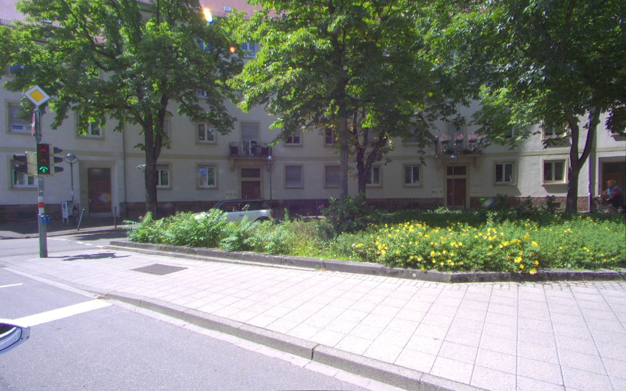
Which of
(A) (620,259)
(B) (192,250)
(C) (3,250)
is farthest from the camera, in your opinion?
(C) (3,250)

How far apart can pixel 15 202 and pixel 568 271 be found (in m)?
24.2

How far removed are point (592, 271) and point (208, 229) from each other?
7859 mm

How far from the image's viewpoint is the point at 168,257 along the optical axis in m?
8.14

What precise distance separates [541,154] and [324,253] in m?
22.4

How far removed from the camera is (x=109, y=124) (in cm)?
2009

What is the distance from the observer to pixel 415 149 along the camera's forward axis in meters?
24.1

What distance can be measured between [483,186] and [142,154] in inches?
932

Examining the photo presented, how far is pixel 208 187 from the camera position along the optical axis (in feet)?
74.4

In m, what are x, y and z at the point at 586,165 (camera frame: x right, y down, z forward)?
(18.06, -2.28, 21.20)

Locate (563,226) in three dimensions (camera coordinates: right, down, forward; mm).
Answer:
(4965, 488, 6355)

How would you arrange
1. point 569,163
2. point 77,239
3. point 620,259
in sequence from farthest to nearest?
point 569,163, point 77,239, point 620,259

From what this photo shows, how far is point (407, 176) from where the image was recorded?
2486 centimetres

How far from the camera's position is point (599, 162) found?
21.0 m

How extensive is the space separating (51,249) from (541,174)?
27.0 m

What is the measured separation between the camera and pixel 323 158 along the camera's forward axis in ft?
79.2

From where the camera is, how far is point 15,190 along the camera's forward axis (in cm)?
1783

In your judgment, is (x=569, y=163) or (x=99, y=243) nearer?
(x=99, y=243)

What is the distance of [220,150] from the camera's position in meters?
22.7

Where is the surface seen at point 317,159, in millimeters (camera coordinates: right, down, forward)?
(304, -3039, 24126)

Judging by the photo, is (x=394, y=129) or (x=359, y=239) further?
(x=394, y=129)

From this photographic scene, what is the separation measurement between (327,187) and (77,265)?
1811cm
